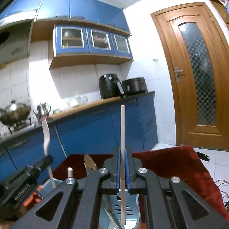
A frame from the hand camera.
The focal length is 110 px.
In terms of distance to the camera, which is greater: the holder at pixel [131, 209] or the spot at pixel [131, 177]? For the holder at pixel [131, 209] versus the spot at pixel [131, 177], the deeper object is the holder at pixel [131, 209].
Distance from the spot at pixel [182, 67] to the wooden door at pixel [198, 77]? (in inches) Round it. Straight-line distance, the wooden door at pixel [198, 77] to the spot at pixel [182, 67]: 9 inches.
Depth to the pale stick at pixel [122, 140], please. (in inches) Round it. From the viewpoint of this photo, the pale stick at pixel [122, 140] is 5 inches away.
